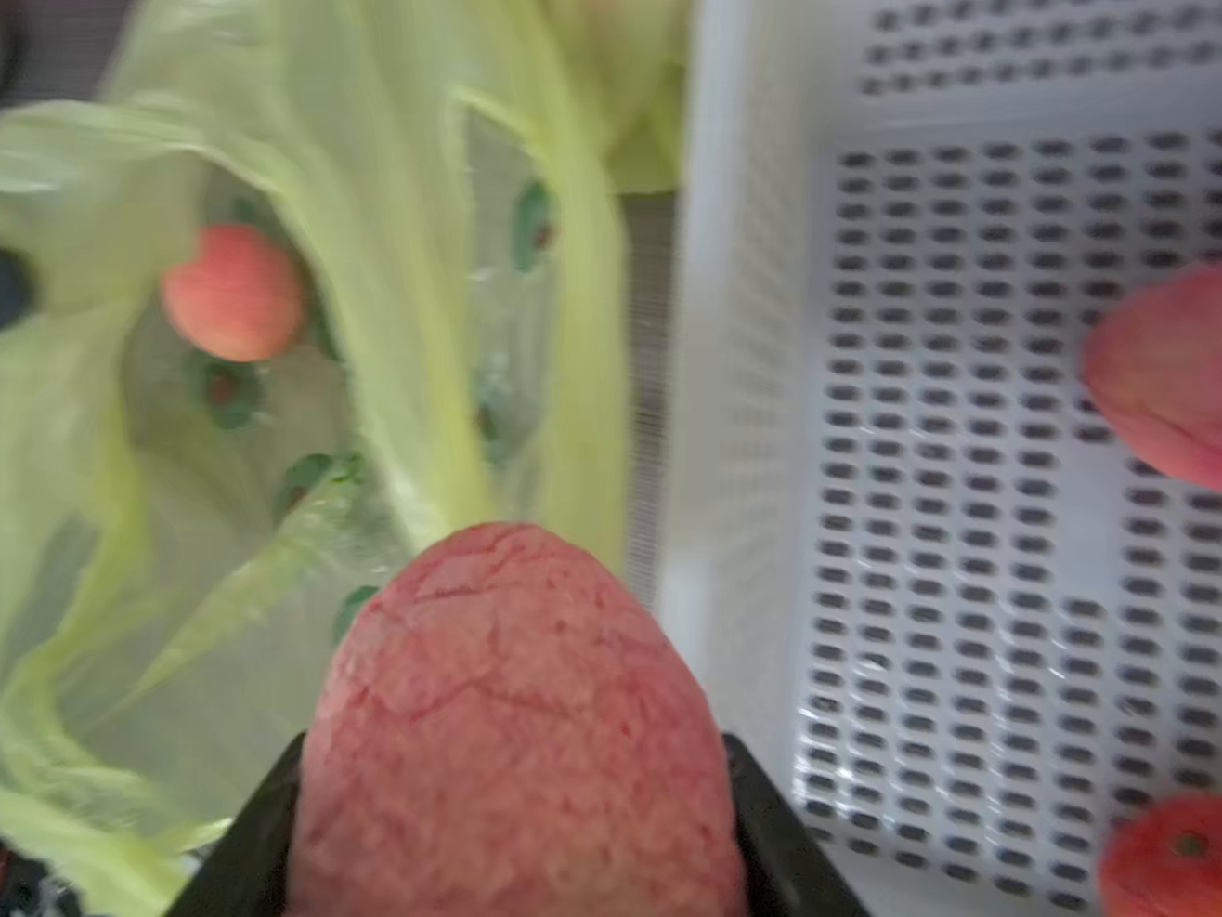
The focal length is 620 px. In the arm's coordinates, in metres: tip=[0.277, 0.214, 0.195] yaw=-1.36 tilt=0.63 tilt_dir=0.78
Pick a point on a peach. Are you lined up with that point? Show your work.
Peach: at (517, 714)
Where the gripper would land, going straight down: (539, 765)
Error right in the picture ~ 0.008 m, ignoring height (the point only appears left of the landing spot because of the viewpoint)
Error up in the picture ~ 0.018 m
Picture right, in the arm's axes = (cos(yaw), sin(yaw)) = (cos(-1.36), sin(-1.36)) = (0.209, -0.978)
Picture up, in the arm's axes = (-sin(yaw), cos(yaw)) = (0.978, 0.209)
Move = error right * picture right + error up * picture up = 0.008 * (0.209, -0.978) + 0.018 * (0.978, 0.209) = (0.019, -0.004) m
Target = tip + move = (0.277, 0.214) + (0.019, -0.004) = (0.296, 0.210) m
Length of the move = sqrt(0.019**2 + (-0.004)**2) = 0.019 m
Lined up (within 0.02 m)? 0.019 < 0.02, so yes
